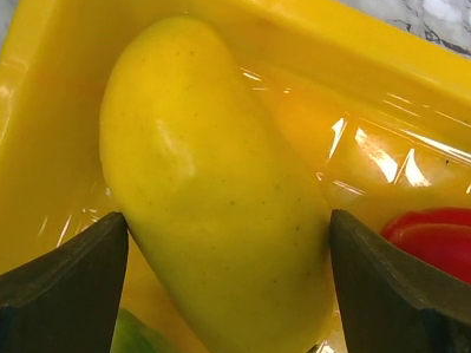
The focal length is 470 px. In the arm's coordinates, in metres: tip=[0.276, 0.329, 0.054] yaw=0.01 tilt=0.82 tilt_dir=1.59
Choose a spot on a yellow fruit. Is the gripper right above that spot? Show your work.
Yellow fruit: pixel (226, 211)
Spot straight below the gripper: (229, 222)
Error right in the picture ≈ 0.000 m
Error up in the picture ≈ 0.008 m
Picture right, in the arm's axes = (cos(yaw), sin(yaw)) = (cos(0.01), sin(0.01)) = (1.000, 0.010)
Picture up, in the arm's axes = (-sin(yaw), cos(yaw)) = (-0.010, 1.000)
Move = error right × picture right + error up × picture up = 0.000 × (1.000, 0.010) + 0.008 × (-0.010, 1.000) = (0.000, 0.008) m
Target = tip + move = (0.276, 0.329) + (0.000, 0.008) = (0.276, 0.337) m
Length of the move = √(0.000² + 0.008²) = 0.008 m
Lined up (within 0.02 m)? 0.008 < 0.02, so yes
